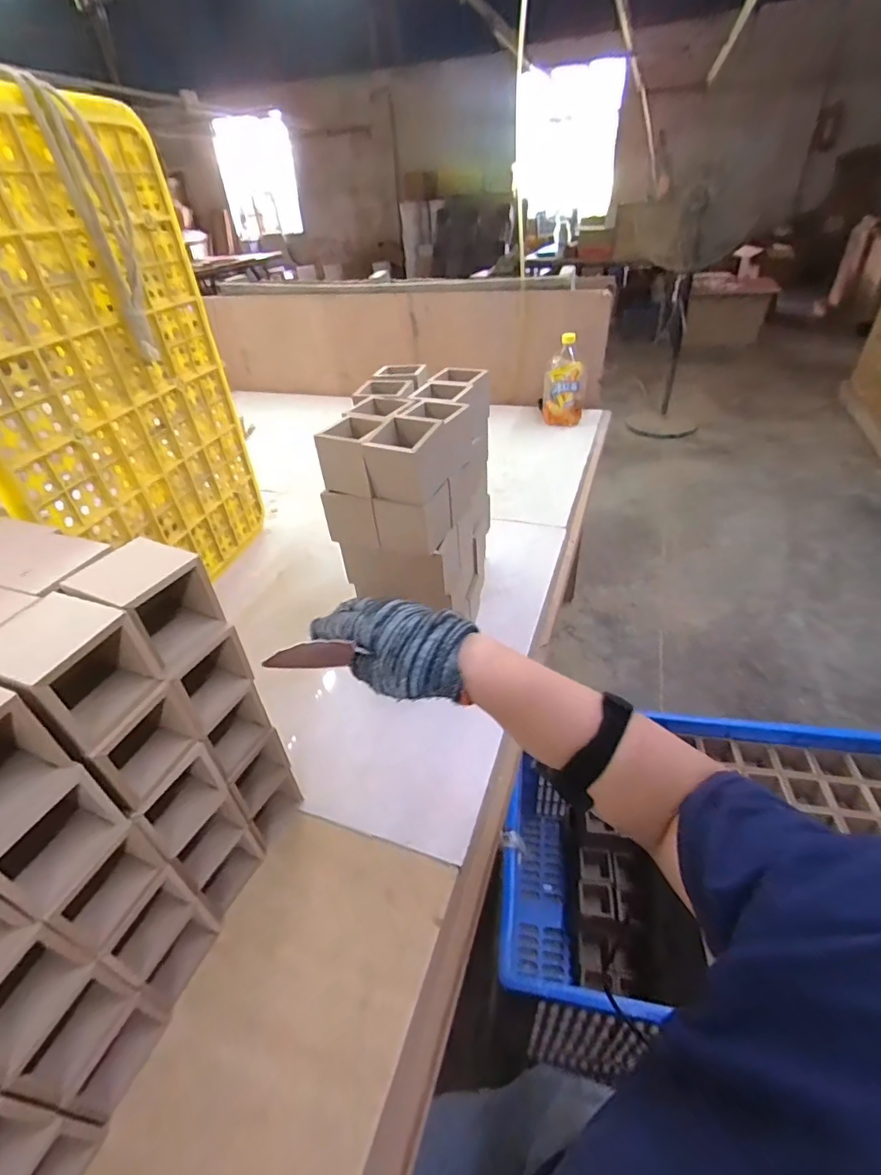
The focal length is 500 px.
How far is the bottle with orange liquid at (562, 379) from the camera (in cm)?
122.3
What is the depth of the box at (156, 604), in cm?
34.8
